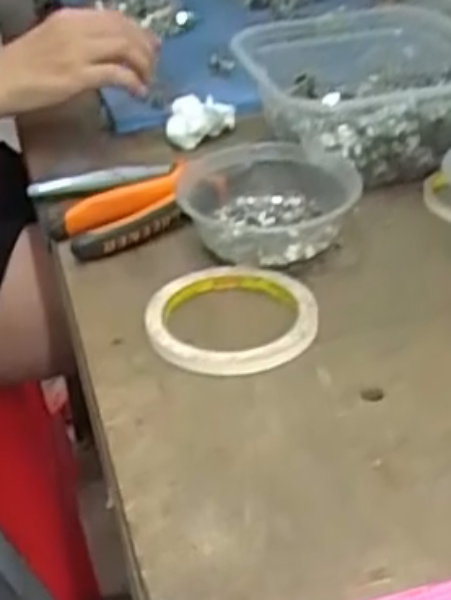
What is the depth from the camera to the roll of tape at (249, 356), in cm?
57.0
